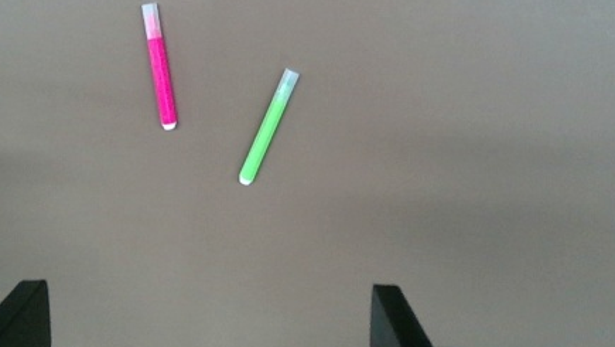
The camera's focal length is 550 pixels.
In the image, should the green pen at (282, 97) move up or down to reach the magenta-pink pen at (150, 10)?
up
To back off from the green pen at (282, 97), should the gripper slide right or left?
left
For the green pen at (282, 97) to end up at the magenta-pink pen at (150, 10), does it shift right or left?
left
